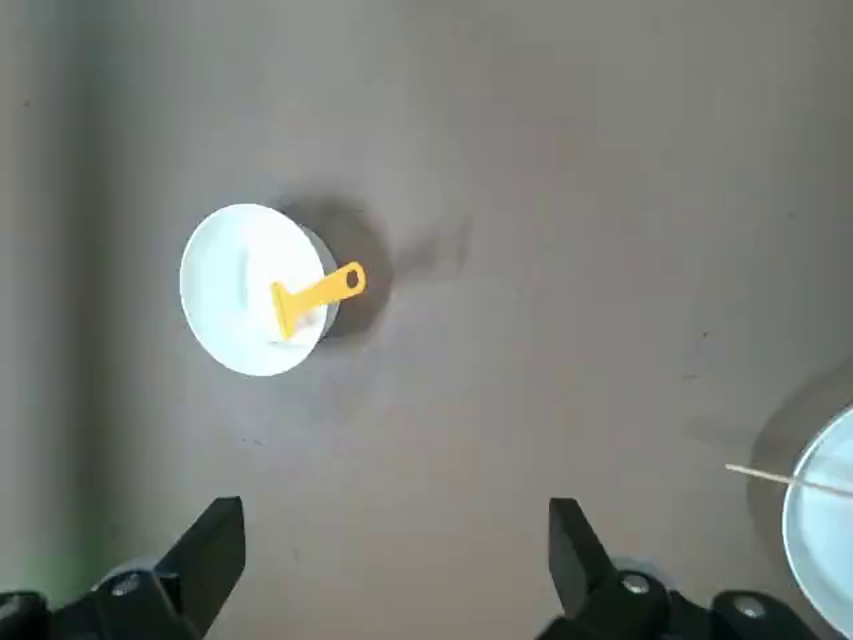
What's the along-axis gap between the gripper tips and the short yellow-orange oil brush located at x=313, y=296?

190 millimeters

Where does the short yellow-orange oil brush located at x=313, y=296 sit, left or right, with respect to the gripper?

left

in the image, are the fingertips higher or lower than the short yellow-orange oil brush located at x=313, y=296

lower

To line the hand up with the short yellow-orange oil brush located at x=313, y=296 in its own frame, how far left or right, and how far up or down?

left 67 millimeters, then up 50 millimeters

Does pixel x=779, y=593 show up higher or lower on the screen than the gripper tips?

lower

